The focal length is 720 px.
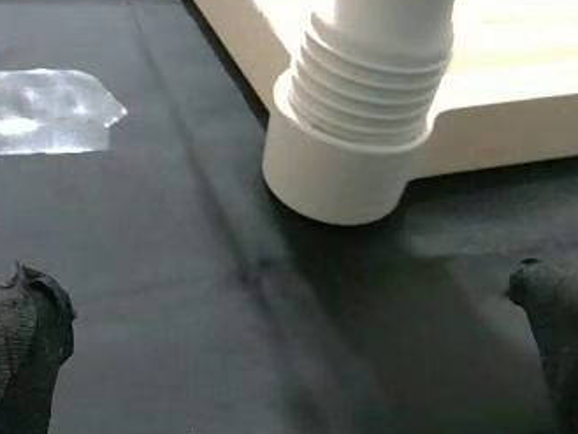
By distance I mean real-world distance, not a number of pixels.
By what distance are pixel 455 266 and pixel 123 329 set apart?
111mm

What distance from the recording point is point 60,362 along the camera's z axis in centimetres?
9.6

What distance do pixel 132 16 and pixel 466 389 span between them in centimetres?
22.3

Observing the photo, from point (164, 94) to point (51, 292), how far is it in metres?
0.197

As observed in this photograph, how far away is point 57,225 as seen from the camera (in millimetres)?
214

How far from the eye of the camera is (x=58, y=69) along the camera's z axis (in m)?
0.280

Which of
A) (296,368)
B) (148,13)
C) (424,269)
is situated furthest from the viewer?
(148,13)

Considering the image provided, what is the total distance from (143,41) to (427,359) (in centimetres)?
18.8

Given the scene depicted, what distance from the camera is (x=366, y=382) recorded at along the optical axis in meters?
0.195

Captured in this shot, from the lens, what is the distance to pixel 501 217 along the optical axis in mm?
264

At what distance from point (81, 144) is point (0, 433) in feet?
0.603

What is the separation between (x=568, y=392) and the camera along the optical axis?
0.302 feet

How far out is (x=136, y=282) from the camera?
0.670ft

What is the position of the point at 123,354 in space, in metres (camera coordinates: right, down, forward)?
(-0.044, 0.036, 0.184)

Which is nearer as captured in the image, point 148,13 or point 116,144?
point 116,144

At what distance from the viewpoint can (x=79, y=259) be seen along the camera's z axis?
0.206 metres

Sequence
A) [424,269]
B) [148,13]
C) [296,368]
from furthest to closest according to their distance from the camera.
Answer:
[148,13], [424,269], [296,368]

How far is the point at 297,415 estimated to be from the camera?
7.17 inches

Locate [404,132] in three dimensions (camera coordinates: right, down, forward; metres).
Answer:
(0.036, -0.026, 0.224)

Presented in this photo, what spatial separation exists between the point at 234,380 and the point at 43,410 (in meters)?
0.101

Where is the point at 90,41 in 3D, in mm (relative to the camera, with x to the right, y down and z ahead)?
(-85, -75, 301)

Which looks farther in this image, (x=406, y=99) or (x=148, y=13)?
(x=148, y=13)

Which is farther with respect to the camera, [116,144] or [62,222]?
[116,144]
